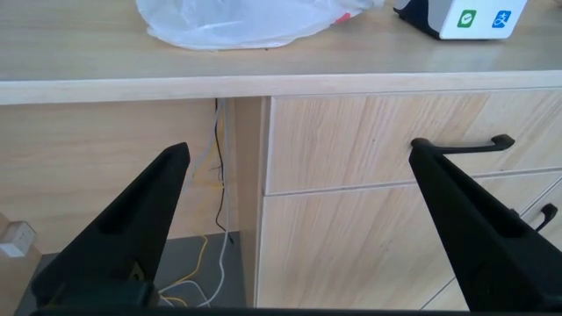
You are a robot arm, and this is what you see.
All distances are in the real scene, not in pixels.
Can you measure point x=102, y=75 to point x=396, y=195?
The distance is about 37.2 centimeters.

Quick one: point x=372, y=201 or point x=297, y=48, which is farther out from the camera?
point x=372, y=201

Depth of point x=396, y=195 from the viewer?
That's 40.1 centimeters.

Less than 40 centimeters between the lens and point x=102, y=75? Answer yes or no.
Yes

